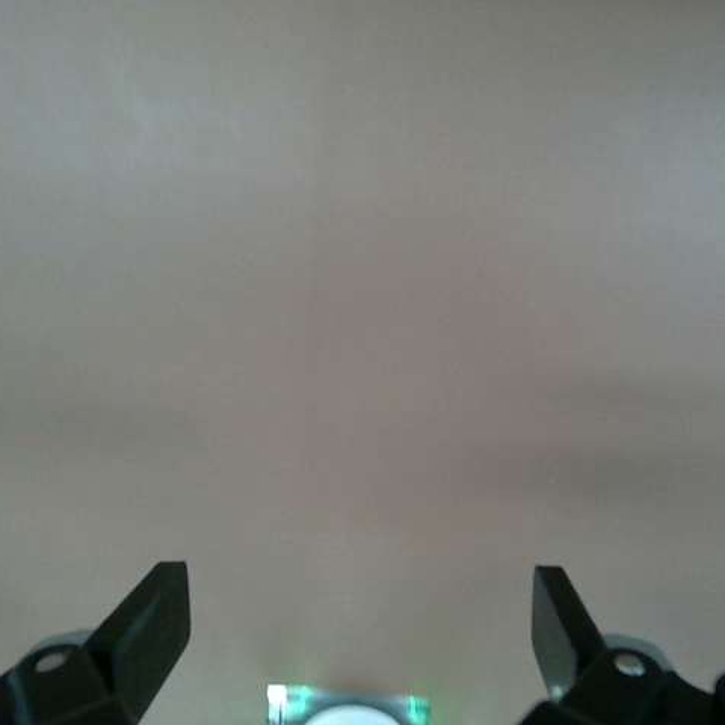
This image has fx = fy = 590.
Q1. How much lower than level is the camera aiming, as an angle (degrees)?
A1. 77

